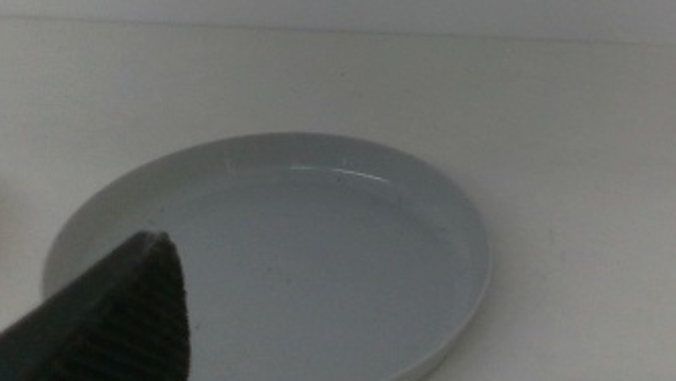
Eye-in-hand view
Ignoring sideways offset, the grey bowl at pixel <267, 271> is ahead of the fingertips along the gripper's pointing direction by 10 inches.
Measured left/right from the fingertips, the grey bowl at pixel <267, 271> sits 3 inches left.
